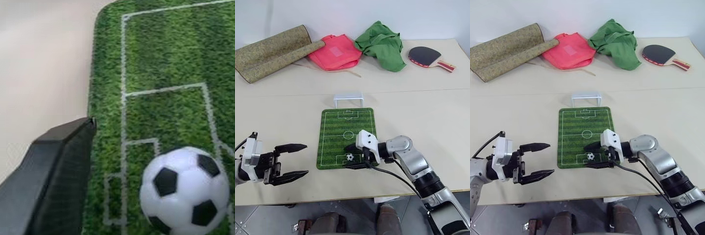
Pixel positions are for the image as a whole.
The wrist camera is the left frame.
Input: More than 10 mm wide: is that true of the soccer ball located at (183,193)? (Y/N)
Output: Y
